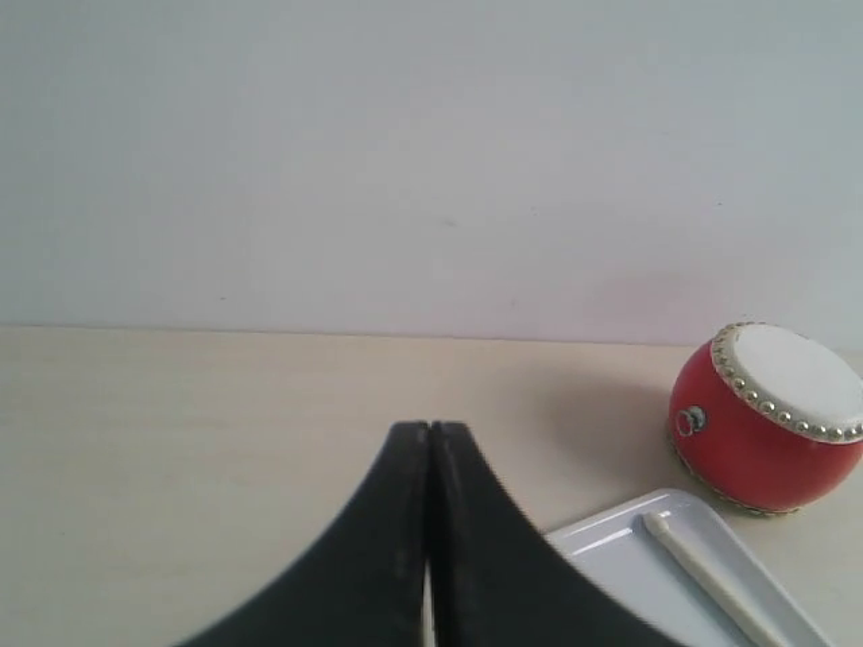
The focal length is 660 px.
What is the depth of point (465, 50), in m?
0.494
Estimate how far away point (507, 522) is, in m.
0.083
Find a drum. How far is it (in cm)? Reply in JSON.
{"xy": [769, 419], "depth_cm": 50.8}
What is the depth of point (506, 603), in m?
0.066
